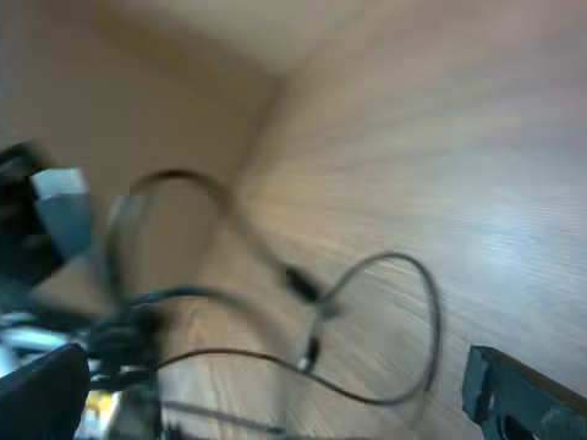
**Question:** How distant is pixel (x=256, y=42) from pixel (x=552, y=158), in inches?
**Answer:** 30.6 in

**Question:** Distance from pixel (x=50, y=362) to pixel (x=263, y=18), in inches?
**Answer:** 32.7 in

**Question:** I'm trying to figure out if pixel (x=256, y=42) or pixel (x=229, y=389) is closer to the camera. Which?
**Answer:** pixel (x=229, y=389)

